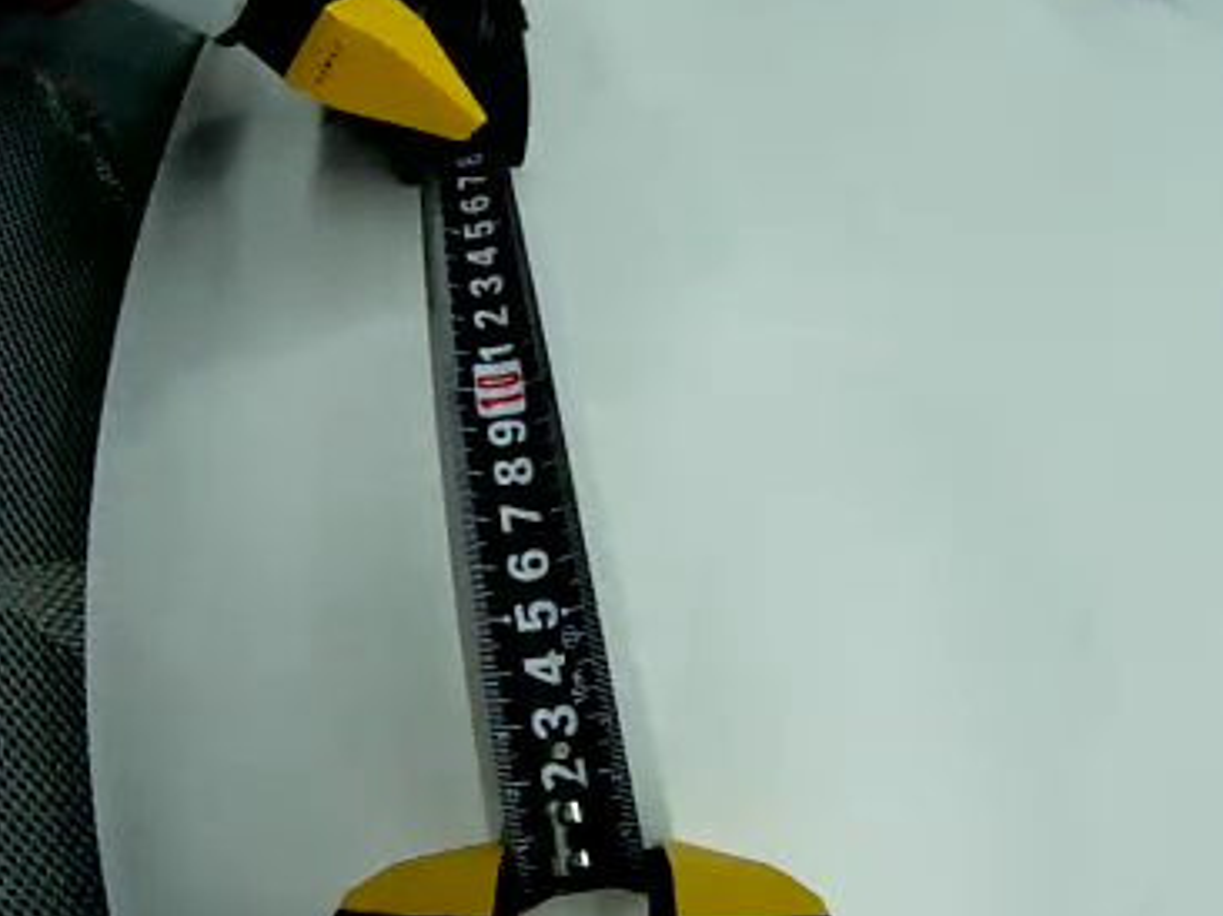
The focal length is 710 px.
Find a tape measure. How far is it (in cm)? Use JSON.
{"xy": [536, 646], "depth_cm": 12.0}
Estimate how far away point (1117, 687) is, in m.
0.126
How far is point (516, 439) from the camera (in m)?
0.135
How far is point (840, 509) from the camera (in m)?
0.144
